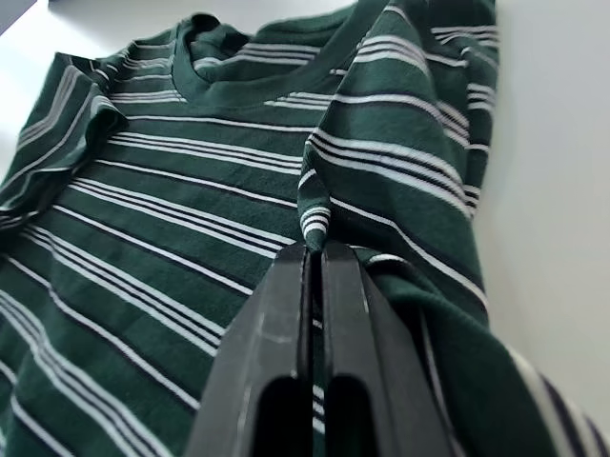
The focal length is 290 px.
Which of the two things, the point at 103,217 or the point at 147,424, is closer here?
the point at 147,424

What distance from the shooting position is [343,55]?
0.481 ft

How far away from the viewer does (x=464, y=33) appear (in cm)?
13.2

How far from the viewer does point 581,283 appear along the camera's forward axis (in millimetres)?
96

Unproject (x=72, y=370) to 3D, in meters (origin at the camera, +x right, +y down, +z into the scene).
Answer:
(-0.097, 0.053, 0.119)

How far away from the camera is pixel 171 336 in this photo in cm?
11.5

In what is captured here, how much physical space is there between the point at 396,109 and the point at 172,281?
114 millimetres

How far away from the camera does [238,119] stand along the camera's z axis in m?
0.16

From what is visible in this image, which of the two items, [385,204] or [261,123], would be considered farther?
[261,123]

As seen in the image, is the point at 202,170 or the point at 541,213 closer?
the point at 541,213

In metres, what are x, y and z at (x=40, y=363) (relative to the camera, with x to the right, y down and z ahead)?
(-0.116, 0.052, 0.124)

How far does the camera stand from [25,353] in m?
0.13

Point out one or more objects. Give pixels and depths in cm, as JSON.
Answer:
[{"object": "sleeve", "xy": [380, 191], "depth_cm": 10.2}]

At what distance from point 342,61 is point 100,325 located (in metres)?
0.17

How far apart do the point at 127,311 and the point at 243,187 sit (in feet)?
0.25

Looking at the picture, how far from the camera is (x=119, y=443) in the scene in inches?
4.06

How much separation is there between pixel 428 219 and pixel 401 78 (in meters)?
0.06

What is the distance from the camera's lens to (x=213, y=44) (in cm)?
19.4
